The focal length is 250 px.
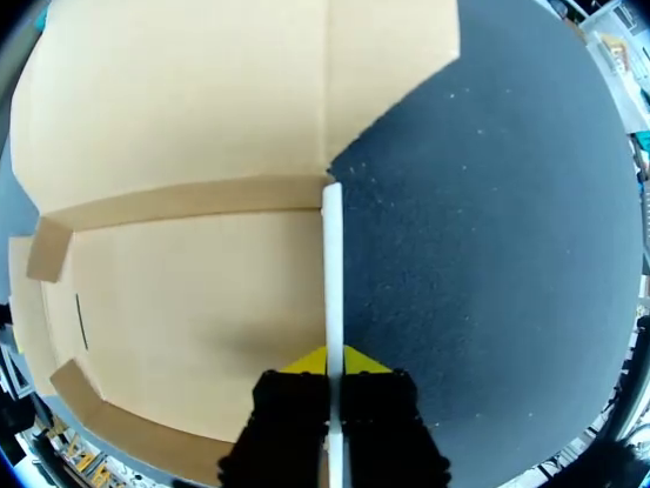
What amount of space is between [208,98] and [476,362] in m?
0.21

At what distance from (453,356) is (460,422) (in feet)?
0.19

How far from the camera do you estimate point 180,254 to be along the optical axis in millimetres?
111

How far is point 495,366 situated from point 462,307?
5.2 cm

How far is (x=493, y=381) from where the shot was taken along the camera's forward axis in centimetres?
10.9

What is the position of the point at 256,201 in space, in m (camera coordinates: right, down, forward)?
(-0.032, -0.020, 0.110)

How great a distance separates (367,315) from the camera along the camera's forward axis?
11.0 cm

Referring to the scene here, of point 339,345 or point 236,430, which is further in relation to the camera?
point 236,430

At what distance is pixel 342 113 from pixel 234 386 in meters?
0.15

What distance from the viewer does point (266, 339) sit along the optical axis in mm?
109

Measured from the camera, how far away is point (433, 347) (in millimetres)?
109

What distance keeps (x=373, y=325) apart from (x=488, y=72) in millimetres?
182

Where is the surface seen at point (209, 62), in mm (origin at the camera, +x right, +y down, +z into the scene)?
(-74, -115, 112)

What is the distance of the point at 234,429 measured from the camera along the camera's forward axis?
0.347 feet

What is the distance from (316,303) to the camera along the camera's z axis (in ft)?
0.36

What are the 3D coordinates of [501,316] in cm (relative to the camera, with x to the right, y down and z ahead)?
(10.0, 4.1, 11.0)

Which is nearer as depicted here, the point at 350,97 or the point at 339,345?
the point at 339,345

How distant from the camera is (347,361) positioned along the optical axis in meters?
0.08

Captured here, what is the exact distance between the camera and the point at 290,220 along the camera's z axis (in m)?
0.11

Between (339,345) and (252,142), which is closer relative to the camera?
(339,345)

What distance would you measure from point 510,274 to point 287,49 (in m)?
0.18
